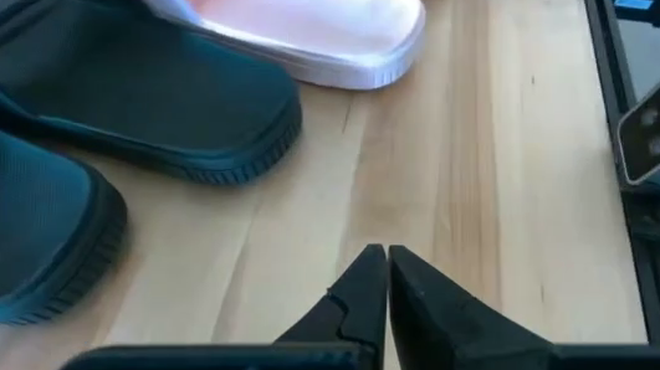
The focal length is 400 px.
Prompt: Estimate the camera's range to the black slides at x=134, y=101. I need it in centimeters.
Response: 21.3 cm

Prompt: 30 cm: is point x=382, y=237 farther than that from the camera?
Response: no

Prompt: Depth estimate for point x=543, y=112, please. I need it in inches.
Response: 9.8 in

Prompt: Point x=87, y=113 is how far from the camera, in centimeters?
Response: 21.0 cm

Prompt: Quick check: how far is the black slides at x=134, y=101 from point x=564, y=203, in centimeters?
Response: 23.6 cm

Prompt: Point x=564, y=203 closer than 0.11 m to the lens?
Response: no

